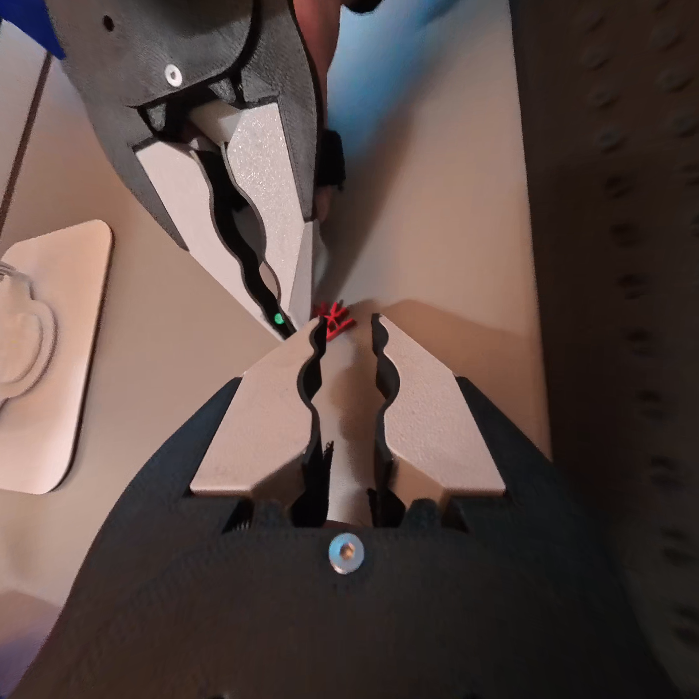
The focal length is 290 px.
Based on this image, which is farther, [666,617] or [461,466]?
[666,617]

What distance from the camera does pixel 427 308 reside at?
0.15 m

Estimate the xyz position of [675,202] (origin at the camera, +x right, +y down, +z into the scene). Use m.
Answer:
(0.123, -0.055, 0.110)

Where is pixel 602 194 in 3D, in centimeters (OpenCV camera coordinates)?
(10.4, -6.4, 12.0)

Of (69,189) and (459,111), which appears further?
(69,189)

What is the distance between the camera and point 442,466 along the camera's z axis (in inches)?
2.65

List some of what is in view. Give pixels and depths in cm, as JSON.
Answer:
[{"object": "green peg", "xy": [278, 318], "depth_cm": 15.3}, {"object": "pale base plate", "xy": [45, 359], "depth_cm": 23.7}]

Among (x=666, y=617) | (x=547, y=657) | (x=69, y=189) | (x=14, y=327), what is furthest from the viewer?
(x=69, y=189)

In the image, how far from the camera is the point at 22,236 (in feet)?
0.99

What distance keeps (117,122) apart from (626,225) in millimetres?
202

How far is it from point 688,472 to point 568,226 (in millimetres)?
99

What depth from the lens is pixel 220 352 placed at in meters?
0.19

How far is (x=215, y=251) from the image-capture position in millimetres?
136

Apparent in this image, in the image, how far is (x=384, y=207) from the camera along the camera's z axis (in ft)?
0.57

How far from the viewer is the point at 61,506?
0.21 metres

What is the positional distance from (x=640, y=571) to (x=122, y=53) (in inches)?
9.61

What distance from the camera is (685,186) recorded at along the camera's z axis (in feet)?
0.36
